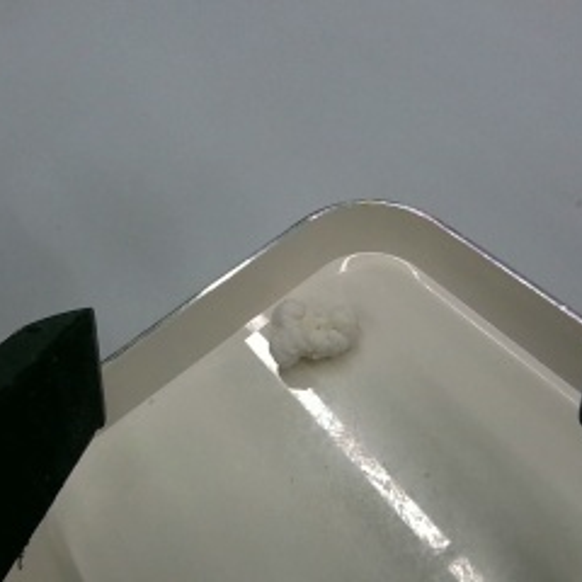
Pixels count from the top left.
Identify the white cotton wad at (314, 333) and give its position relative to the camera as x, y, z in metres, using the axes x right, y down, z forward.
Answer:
(0.006, 0.012, 0.148)
